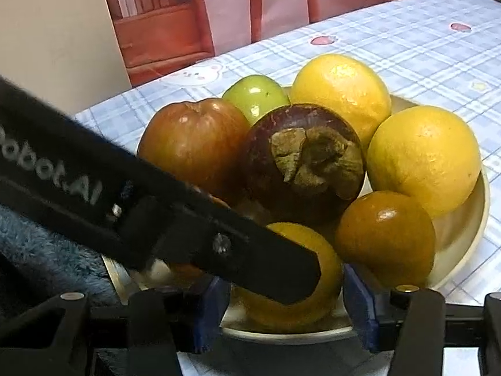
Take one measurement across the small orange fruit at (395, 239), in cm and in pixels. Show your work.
Real size: about 4.2 cm
Opposite edges: (347, 208), (433, 264)
Apparent size = sqrt((433 - 347)^2 + (264 - 208)^2) = 103 px
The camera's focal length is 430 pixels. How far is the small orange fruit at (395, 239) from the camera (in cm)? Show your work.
Depth = focal length * real size / apparent size = 430 * 4.2 / 103 = 17.5 cm
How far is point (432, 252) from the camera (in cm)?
16.3
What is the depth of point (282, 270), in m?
0.106
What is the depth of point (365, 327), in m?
0.098
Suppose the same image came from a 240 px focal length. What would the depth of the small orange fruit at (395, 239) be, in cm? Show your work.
Depth = focal length * real size / apparent size = 240 * 4.2 / 103 = 9.8 cm
